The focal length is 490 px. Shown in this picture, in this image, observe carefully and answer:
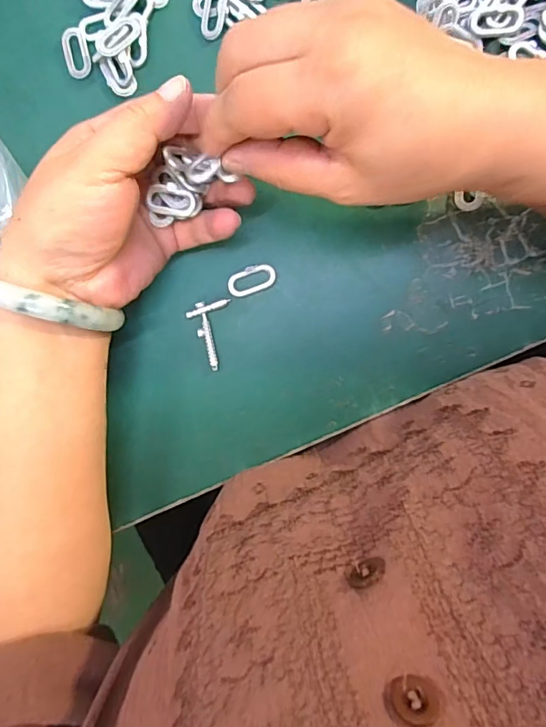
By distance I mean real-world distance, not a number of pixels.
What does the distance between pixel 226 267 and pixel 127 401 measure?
0.09m

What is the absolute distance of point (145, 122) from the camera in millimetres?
184

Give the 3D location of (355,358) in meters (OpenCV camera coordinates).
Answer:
(0.043, -0.004, 0.265)

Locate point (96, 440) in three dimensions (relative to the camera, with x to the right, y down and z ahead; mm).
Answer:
(-85, 36, 235)

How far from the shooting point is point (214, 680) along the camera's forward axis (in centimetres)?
16.3

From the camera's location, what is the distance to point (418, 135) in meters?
0.16

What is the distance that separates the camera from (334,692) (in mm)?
149

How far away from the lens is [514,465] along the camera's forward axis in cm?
18.0

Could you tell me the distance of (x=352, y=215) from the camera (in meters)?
0.26

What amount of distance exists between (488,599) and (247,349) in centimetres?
15.4

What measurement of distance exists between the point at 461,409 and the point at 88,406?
6.61 inches

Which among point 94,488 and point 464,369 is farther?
point 464,369

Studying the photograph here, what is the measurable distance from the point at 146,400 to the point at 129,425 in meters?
0.02

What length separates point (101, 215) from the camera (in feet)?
0.61

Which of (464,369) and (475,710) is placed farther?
(464,369)

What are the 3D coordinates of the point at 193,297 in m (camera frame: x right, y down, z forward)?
(-0.043, -0.037, 0.262)

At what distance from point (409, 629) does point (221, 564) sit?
7.6 cm

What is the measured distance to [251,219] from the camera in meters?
0.26

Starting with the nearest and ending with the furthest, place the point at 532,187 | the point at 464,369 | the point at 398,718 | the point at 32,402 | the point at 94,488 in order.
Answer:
the point at 398,718, the point at 532,187, the point at 32,402, the point at 94,488, the point at 464,369

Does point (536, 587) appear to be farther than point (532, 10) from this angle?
No

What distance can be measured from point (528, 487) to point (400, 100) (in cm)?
13.4

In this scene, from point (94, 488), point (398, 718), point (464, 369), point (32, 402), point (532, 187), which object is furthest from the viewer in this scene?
point (464, 369)

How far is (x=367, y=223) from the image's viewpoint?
0.26 m
